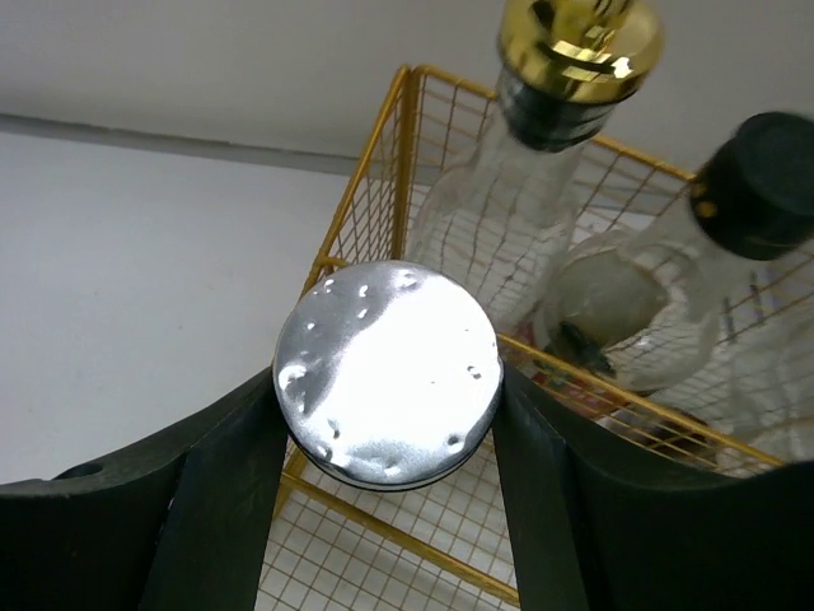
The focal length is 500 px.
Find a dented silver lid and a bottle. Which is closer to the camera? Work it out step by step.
Dented silver lid: pixel (388, 369), depth ≈ 12.2 cm
Bottle: pixel (496, 219), depth ≈ 16.0 cm
Depths: 12.2 < 16.0
Closer: dented silver lid
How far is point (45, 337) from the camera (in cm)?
37.7
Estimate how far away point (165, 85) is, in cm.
41.8
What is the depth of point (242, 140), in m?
0.468
